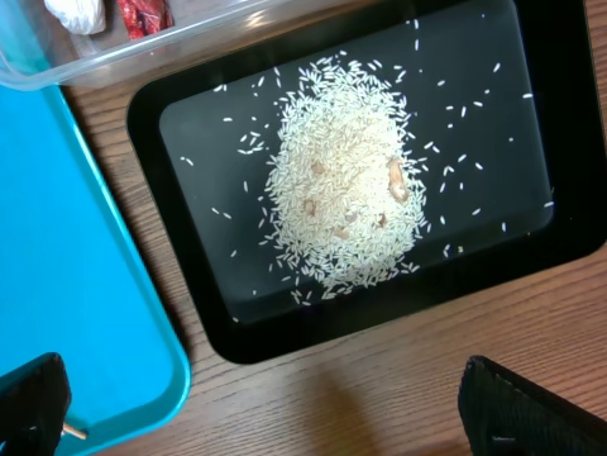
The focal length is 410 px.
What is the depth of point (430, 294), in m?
0.287
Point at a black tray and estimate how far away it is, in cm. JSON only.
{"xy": [569, 151], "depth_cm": 27.1}
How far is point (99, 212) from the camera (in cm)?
28.4
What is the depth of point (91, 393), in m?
0.310
